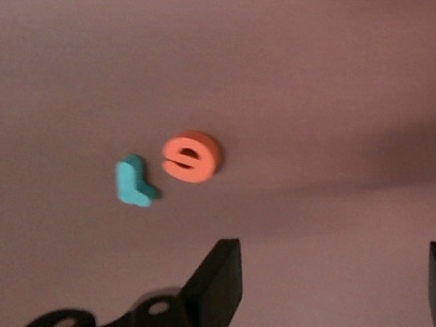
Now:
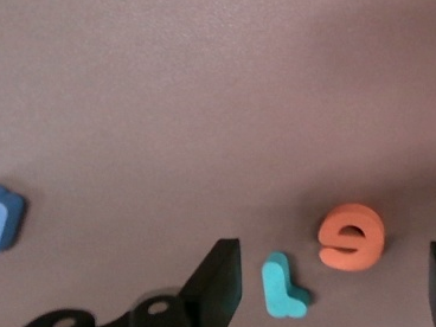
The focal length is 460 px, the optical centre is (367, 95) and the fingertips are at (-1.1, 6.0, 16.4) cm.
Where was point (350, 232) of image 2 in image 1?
[187, 153]
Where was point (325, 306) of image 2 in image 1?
[168, 202]
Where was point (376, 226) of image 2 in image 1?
[208, 153]
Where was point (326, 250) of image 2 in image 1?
[168, 162]
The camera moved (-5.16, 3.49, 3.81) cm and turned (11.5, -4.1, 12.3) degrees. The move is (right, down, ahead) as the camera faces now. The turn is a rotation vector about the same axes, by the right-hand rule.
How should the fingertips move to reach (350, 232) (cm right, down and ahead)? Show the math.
In image 1: (187, 153)
Lens distortion: small
Without the rotation = (187, 153) rotated by (-11.5, 4.1, -12.3) degrees = (242, 283)
Parallax in x = 242 - 350 = -108 px
Pixels from centre = 242 - 367 = -125 px
Depth = (focal length * move right - pixels from centre * move ahead) / parallax = (460 * (-5.16) - (-125) * 3.81) / (-108) = (-2373.6 - (-476.25)) / (-108) = -1897.35 / (-108) = 17.6 cm
Right of the camera = (x - centre x) * depth / focal length = (350 - 367) * 17.6 / 460 = -0.7 cm
Down from the camera = (y - centre y) * depth / focal length = (232 - 95) * 17.6 / 460 = 5.2 cm
From the fingertips = (right, down, depth) - fingertips = (-0.7, 5.2, 17.6) - (-1.1, 6.0, 16.4) = (0.4, -0.8, 1.2) cm
Would the fingertips close on that exact spot? maybe
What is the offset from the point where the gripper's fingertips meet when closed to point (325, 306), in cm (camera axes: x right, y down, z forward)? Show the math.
In image 1: (168, 202)
Lens distortion: small
Without the rotation = (168, 202) rotated by (-11.5, 4.1, -12.3) degrees = (230, 340)
Parallax in x = 230 - 325 = -95 px
Pixels from centre = 230 - 367 = -137 px
Depth = (focal length * move right - pixels from centre * move ahead) / parallax = (460 * (-5.16) - (-137) * 3.81) / (-95) = (-2373.6 - (-521.97)) / (-95) = -1851.63 / (-95) = 19.5 cm
Right of the camera = (x - centre x) * depth / focal length = (325 - 367) * 19.5 / 460 = -1.8 cm
Down from the camera = (y - centre y) * depth / focal length = (306 - 95) * 19.5 / 460 = 8.9 cm
From the fingertips = (right, down, depth) - fingertips = (-1.8, 8.9, 19.5) - (-1.1, 6.0, 16.4) = (-0.7, 2.9, 3.1) cm
Would the fingertips close on that exact spot? no
